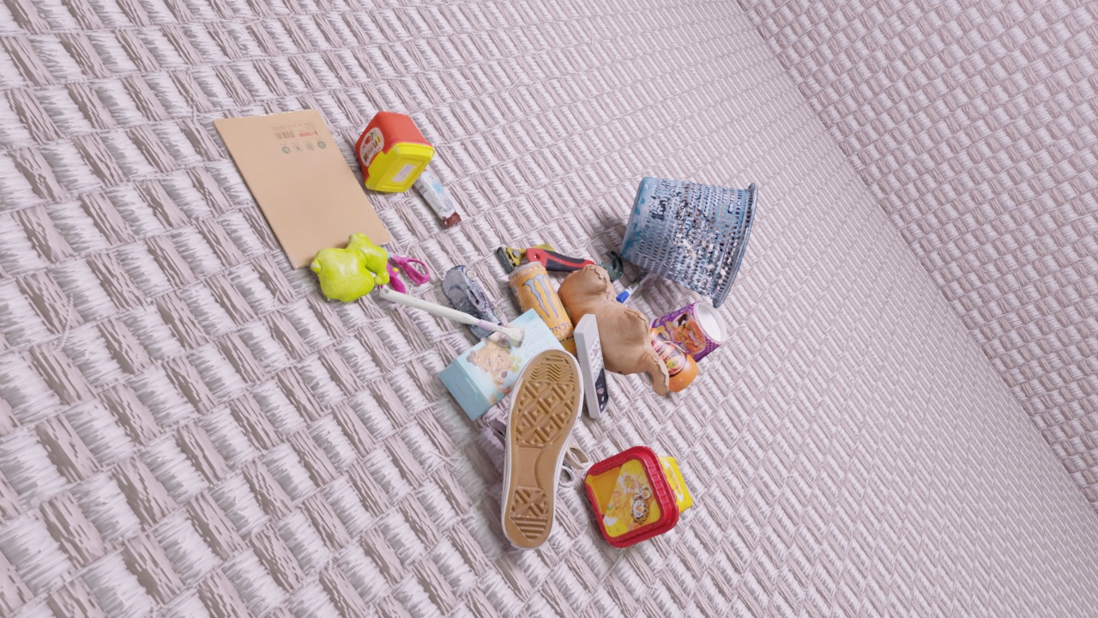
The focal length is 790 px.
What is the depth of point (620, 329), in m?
1.123
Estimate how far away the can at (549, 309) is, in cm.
114.0
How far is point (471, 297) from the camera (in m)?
1.035
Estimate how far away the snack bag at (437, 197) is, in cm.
112.4
